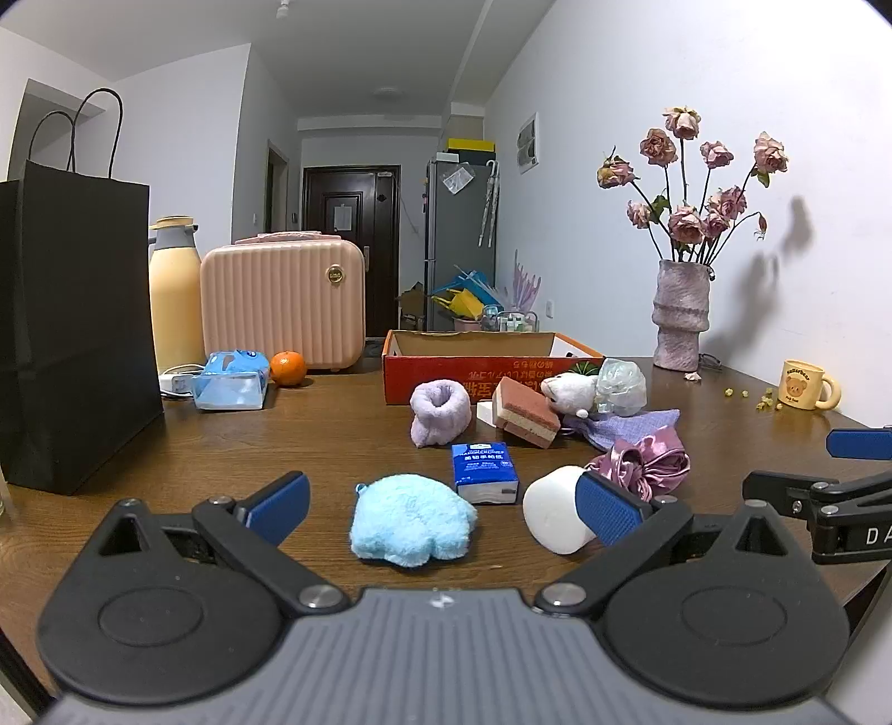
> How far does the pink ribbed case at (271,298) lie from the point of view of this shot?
About 67.6 cm.
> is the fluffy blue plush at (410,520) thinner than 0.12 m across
Yep.
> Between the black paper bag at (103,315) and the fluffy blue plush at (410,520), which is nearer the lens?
The fluffy blue plush.
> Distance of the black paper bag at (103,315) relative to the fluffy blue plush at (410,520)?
About 41.0 cm.
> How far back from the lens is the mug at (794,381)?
About 57.2 cm.
